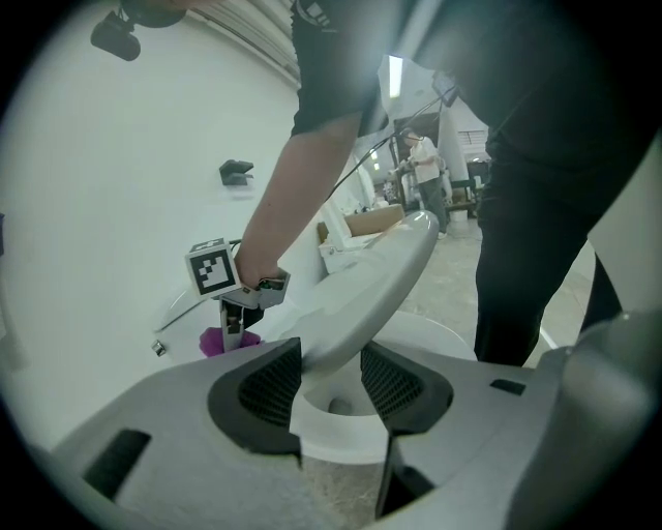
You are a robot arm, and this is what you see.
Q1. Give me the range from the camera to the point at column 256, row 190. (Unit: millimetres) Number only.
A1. 849

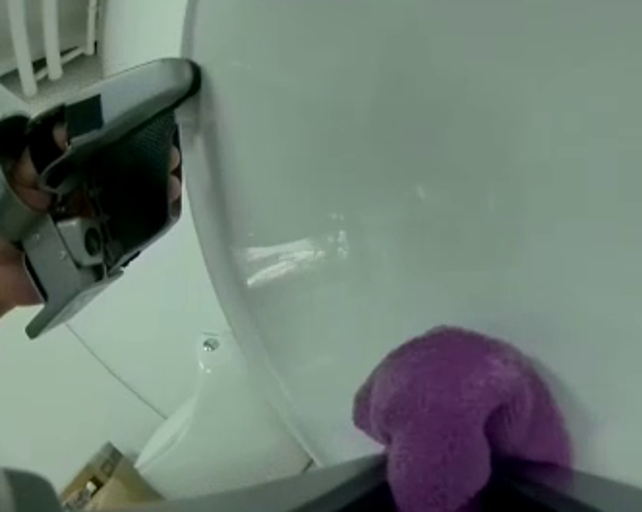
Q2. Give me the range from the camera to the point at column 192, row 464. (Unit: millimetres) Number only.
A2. 874

